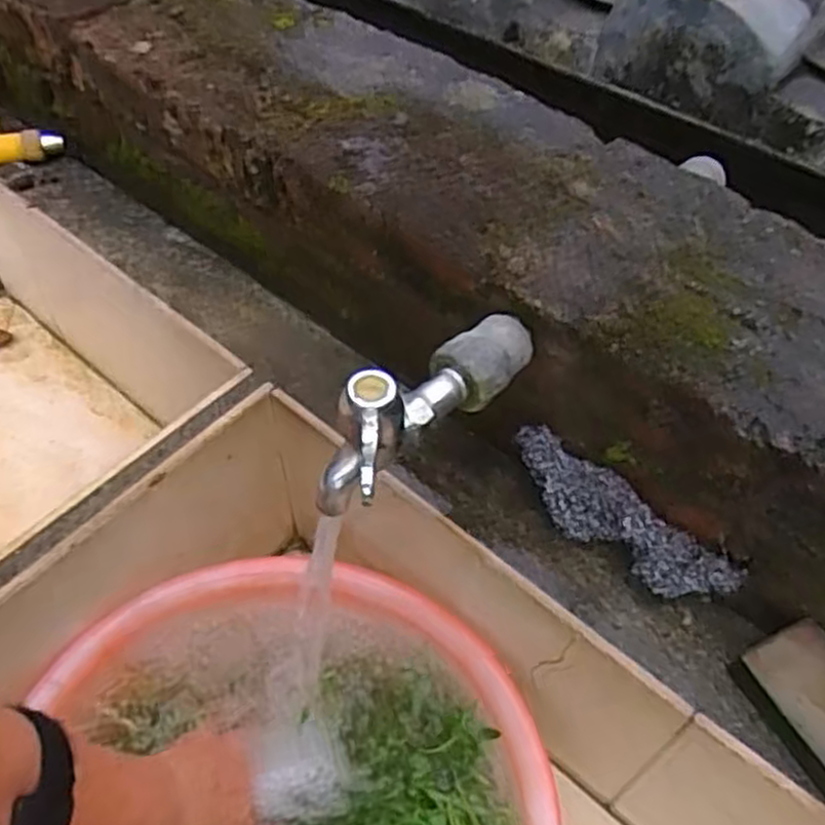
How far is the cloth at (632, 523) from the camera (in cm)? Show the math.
Opposite edges: (515, 435), (725, 595)
Real size: about 15.2 cm
Size in pixels = sqrt((725 - 515)^2 + (595 - 435)^2) = 264 px
Focal length: about 780 px
Depth = focal length * real size / size in pixels = 780 * 15.2 / 264 = 44.9 cm
